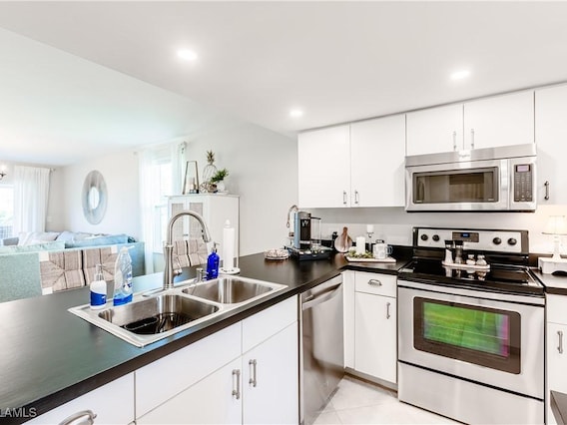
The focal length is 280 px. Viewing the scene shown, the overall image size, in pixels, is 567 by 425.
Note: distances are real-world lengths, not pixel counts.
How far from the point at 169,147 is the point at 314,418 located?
13.8 ft

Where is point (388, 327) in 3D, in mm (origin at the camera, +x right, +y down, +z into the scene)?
(743, 813, 1971)

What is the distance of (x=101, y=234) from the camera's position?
551 centimetres

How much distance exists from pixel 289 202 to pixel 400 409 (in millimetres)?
2144

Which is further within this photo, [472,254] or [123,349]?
[472,254]

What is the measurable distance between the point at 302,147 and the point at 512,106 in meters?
1.65

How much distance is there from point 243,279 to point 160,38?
134 cm

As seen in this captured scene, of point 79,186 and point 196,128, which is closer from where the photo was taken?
point 196,128

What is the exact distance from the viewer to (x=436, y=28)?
1.28m

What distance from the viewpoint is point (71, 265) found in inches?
115

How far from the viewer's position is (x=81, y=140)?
15.1 feet

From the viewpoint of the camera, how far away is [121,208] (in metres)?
5.48

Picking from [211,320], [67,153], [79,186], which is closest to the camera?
[211,320]

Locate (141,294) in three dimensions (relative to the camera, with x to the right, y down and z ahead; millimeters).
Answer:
(-685, 397, 1367)

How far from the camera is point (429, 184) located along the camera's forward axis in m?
2.13

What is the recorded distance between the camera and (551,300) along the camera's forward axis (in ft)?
4.90

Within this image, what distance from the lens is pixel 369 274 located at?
2.06 m

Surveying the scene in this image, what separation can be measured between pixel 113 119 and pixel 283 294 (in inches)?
134

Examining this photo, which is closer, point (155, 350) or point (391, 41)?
point (155, 350)

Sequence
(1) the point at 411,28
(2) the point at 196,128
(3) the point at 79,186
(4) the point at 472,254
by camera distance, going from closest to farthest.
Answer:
(1) the point at 411,28
(4) the point at 472,254
(2) the point at 196,128
(3) the point at 79,186

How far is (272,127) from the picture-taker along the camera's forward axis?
277 centimetres

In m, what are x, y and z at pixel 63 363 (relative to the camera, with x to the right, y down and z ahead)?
(-0.59, 0.40, 0.76)

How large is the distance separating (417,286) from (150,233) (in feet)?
13.9
